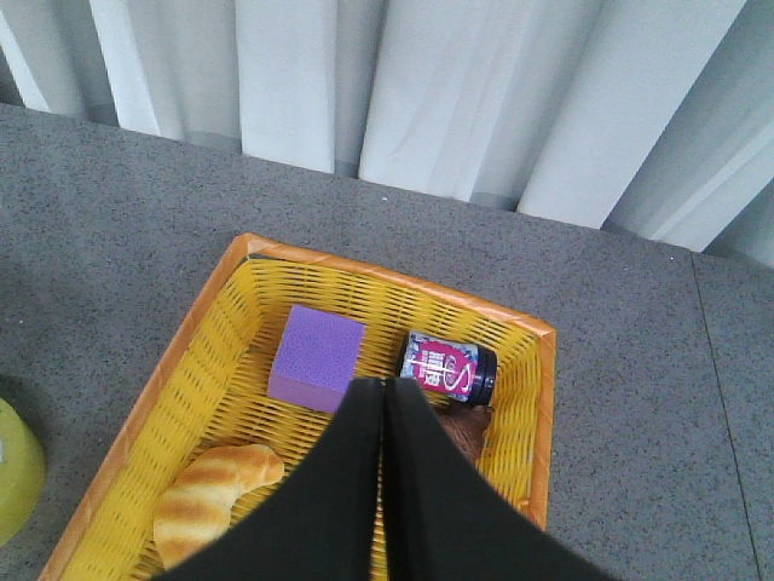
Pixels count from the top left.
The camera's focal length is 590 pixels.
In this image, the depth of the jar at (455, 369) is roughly 486mm.
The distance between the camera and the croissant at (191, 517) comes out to 393mm.
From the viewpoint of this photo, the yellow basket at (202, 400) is 456mm away.
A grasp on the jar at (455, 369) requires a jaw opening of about 44mm.
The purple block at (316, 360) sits 449mm from the camera.
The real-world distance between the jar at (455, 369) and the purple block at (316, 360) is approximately 116mm.
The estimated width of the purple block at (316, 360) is 58mm.
